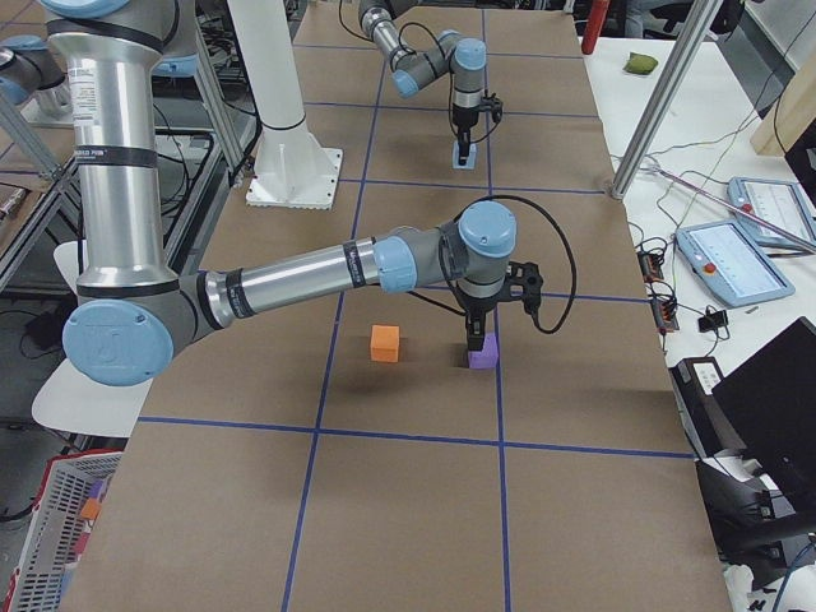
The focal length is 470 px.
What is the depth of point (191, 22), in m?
0.68
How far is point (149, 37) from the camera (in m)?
0.55
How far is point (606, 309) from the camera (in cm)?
120.1
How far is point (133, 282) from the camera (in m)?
0.57
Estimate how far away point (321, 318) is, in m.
1.19
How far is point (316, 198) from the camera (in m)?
1.41
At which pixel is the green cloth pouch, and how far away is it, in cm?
(638, 63), 201.8 cm
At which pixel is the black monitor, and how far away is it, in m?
(769, 400), 0.869 m
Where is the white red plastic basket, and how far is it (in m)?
(73, 488), 1.662 m
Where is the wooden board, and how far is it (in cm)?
(791, 115), 159.7 cm
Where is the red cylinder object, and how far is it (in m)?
(597, 18), 1.993 m
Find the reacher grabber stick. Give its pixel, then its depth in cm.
(650, 163), 168.0 cm
